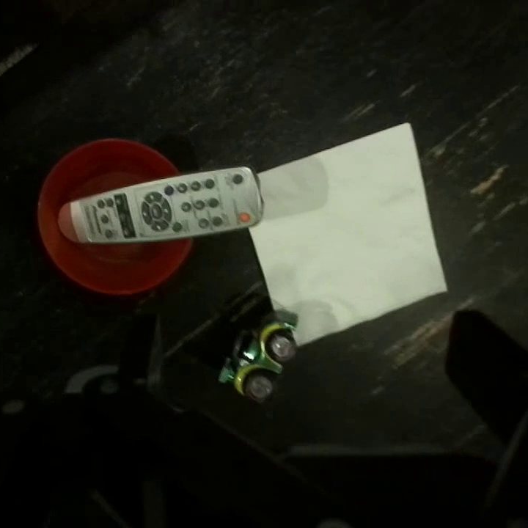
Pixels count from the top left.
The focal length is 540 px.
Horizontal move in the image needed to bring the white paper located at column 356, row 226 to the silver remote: left.
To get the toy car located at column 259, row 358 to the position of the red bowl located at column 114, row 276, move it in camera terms 0.121 m left, 0.070 m up and 0.010 m back.
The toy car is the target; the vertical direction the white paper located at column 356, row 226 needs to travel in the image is down.
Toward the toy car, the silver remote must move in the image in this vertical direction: down.
